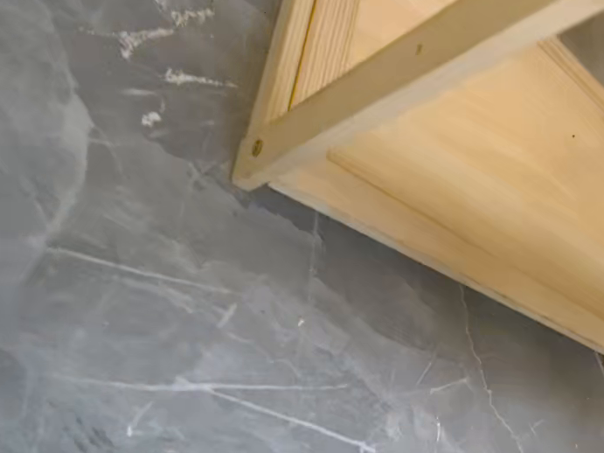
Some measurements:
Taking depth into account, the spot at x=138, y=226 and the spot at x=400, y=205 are 4 inches apart.
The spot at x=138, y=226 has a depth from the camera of 9 inches.
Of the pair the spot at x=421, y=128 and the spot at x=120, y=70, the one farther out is the spot at x=421, y=128.
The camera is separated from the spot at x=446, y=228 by 12 inches.
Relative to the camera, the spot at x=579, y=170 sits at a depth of 15 inches.
